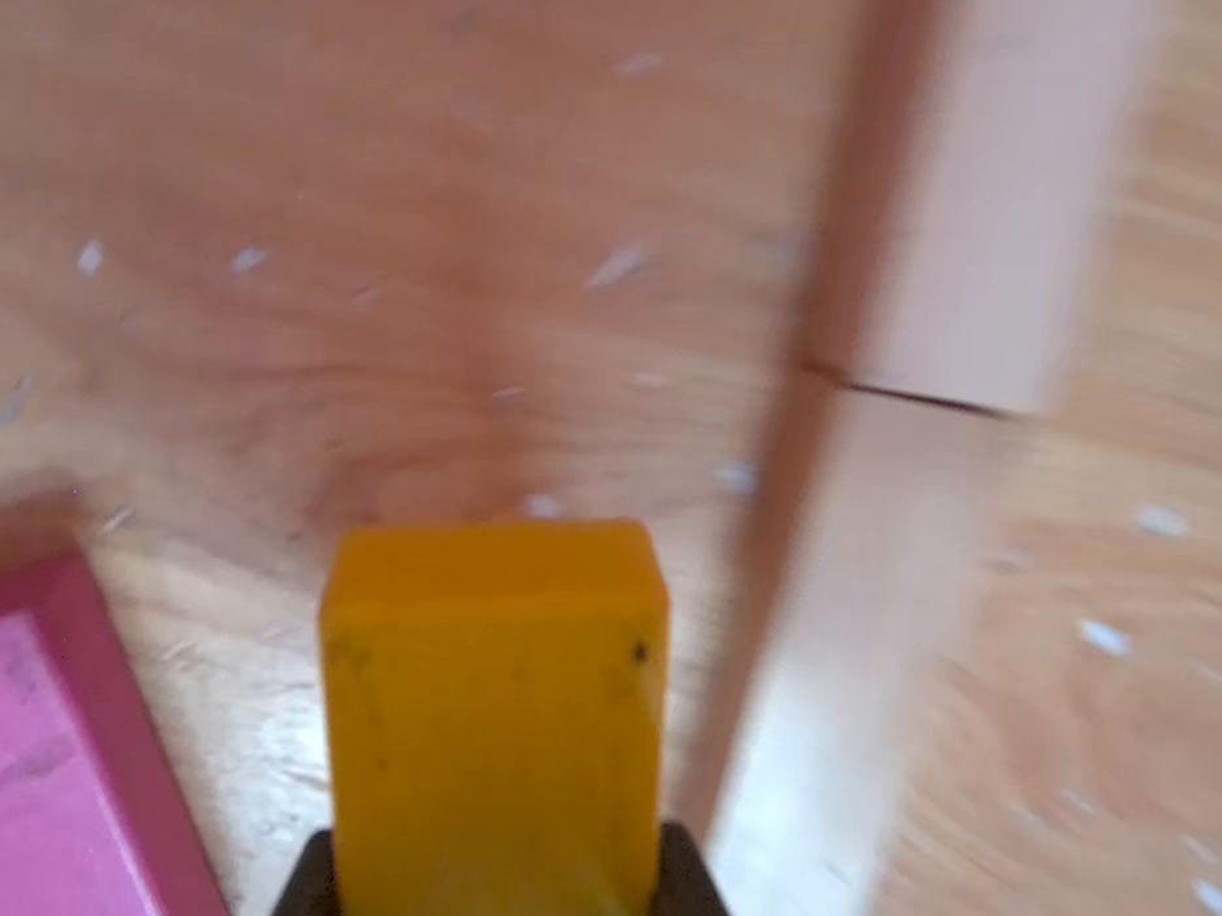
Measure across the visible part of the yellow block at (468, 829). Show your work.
Actual size ≈ 2.9 cm
Edges: (336, 834), (657, 823)
Size in pixels = √((657 - 336)² + (834 - 823)²) = 321 px
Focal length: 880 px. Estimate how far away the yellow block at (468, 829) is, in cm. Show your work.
Depth = focal length × actual size / size in pixels = 880 × 2.9 / 321 = 8.0 cm
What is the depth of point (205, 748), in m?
0.124
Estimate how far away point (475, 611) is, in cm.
7.3
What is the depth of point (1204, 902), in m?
0.147
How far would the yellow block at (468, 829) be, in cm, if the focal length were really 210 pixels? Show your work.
Depth = focal length × actual size / size in pixels = 210 × 2.9 / 321 = 1.9 cm
